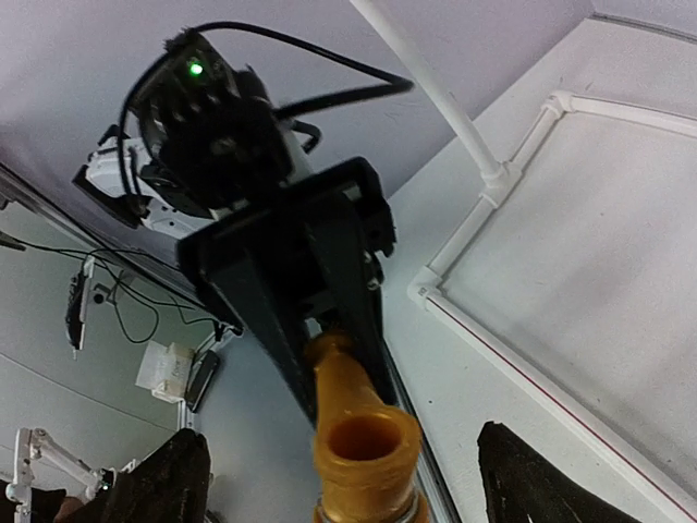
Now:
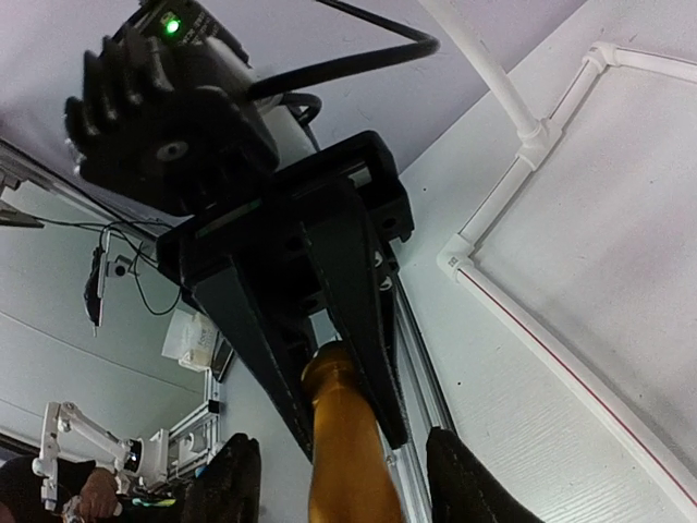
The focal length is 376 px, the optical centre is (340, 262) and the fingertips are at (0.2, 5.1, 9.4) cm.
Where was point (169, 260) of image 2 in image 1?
[190, 259]
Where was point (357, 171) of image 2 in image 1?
[350, 188]
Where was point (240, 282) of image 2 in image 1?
[255, 271]
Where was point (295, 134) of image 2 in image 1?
[302, 157]
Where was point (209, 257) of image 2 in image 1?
[229, 250]
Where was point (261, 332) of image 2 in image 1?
[273, 314]
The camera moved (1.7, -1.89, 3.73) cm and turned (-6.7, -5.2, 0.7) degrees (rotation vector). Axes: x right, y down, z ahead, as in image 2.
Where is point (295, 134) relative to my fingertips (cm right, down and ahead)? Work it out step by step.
Same point in image 1: (302, 157)
Lens distortion: small
With the camera's turn undone = (302, 157) rotated by (6.7, 5.2, -0.7) degrees = (334, 109)
Shift in x = 334 − 295 = 39 px
Pixels from centre = 334 − 340 = -6 px
Depth = (focal length × move right − pixels from centre × move ahead) ÷ shift = (376 × 1.7 − (-6) × 3.73) ÷ 39 = (639.2 − (-22.38)) ÷ 39 = 661.58 ÷ 39 = 17.0 cm
Right of the camera ≈ -2.1 cm
Down from the camera ≈ -6.0 cm
Offset = (right, down, depth) − fingertips = (-2.1, -6.0, 17.0) − (0.2, 5.1, 9.4) = (-2.3, -11.1, 7.6) cm
Is that point where the fingertips would close? no
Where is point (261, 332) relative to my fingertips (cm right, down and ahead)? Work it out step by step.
Same point in image 1: (273, 314)
Lens distortion: small
With the camera's turn undone = (273, 314) rotated by (6.7, 5.2, -0.7) degrees = (309, 270)
Shift in y = 270 − 332 = -62 px
Pixels from centre = 270 − 262 = 8 px
Depth = (focal length × move down − pixels from centre × move ahead) ÷ shift = (376 × (-1.89) − 8 × 3.73) ÷ (-62) = (-710.64 − 29.84) ÷ (-62) = -740.48 ÷ (-62) = 11.9 cm
Right of the camera = (x − centre x) × depth ÷ focal length = (261 − 340) × 11.9 ÷ 376 = -2.5 cm
Down from the camera = (y − centre y) × depth ÷ focal length = (332 − 262) × 11.9 ÷ 376 = 2.2 cm
Offset = (right, down, depth) − fingertips = (-2.5, 2.2, 11.9) − (0.2, 5.1, 9.4) = (-2.7, -2.9, 2.5) cm
Is that point where the fingertips would close? no
